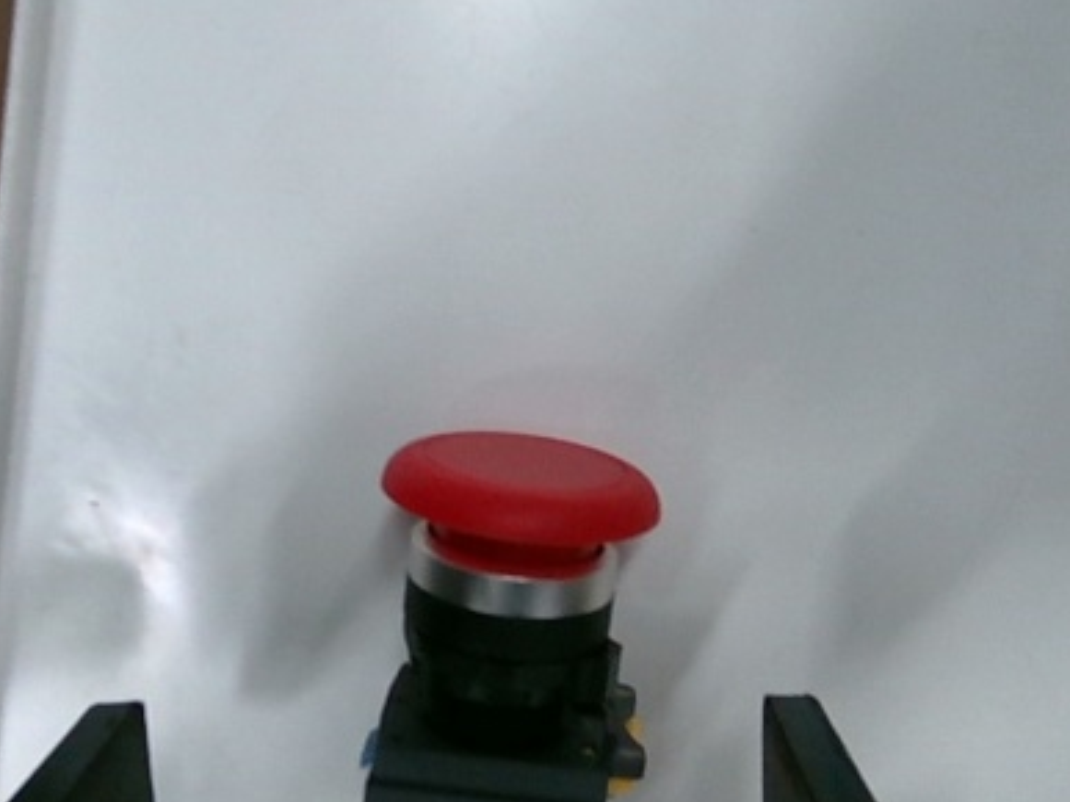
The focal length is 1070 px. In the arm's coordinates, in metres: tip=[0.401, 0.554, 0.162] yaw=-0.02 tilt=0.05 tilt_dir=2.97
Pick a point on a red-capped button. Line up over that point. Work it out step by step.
Red-capped button: at (523, 504)
Where the gripper would land: (475, 629)
Error right in the image: about 0.009 m
Error up in the image: about 0.022 m
Image right, in the arm's axes = (cos(yaw), sin(yaw)) = (cos(-0.02), sin(-0.02)) = (1.000, -0.020)
Image up, in the arm's axes = (-sin(yaw), cos(yaw)) = (0.020, 1.000)
Move = error right * image right + error up * image up = 0.009 * (1.000, -0.020) + 0.022 * (0.020, 1.000) = (0.009, 0.022) m
Goal = tip + move = (0.401, 0.554) + (0.009, 0.022) = (0.410, 0.576) m
Distance to move = sqrt(0.009^2 + 0.022^2) = 0.024 m
Lined up already (within 0.02 m)? 0.024 >= 0.02, so no
